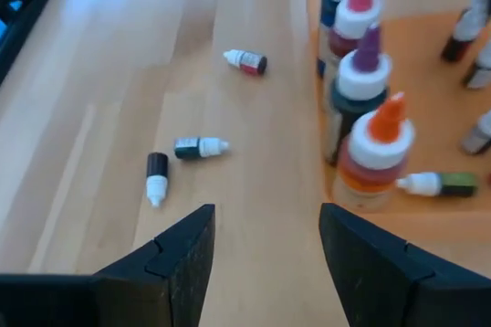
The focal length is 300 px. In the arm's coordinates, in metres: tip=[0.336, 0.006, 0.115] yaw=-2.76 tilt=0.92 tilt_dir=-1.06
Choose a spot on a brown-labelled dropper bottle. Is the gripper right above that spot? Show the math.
Brown-labelled dropper bottle: at (470, 24)
Spot straight below the gripper: (274, 281)
Error right in the image ≈ 0.178 m
Error up in the image ≈ 0.187 m
Image right, in the arm's axes = (cos(yaw), sin(yaw)) = (cos(-2.76), sin(-2.76)) = (-0.928, -0.372)
Image up, in the arm's axes = (-sin(yaw), cos(yaw)) = (0.372, -0.928)
Move = error right * image right + error up * image up = 0.178 * (-0.928, -0.372) + 0.187 * (0.372, -0.928) = (-0.096, -0.240) m
Goal = tip + move = (0.336, 0.006) + (-0.096, -0.240) = (0.240, -0.234) m
Length of the move = sqrt((-0.096)^2 + (-0.240)^2) = 0.258 m
Lined up (within 0.02 m)? 0.258 >= 0.02, so no
